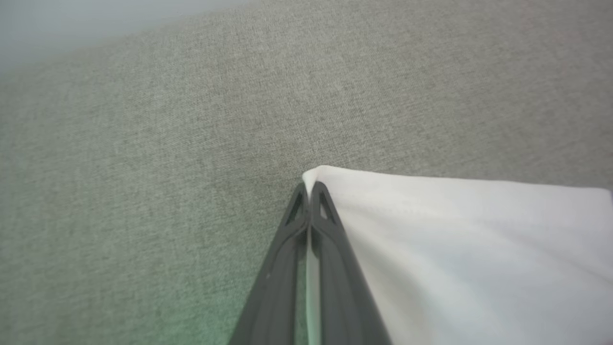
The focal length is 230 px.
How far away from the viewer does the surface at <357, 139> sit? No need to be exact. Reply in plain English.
It's roughly 9 centimetres from the lens.

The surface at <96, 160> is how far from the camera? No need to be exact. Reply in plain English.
Maybe 9 centimetres.

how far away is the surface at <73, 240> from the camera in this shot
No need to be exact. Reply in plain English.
It's about 8 centimetres away.

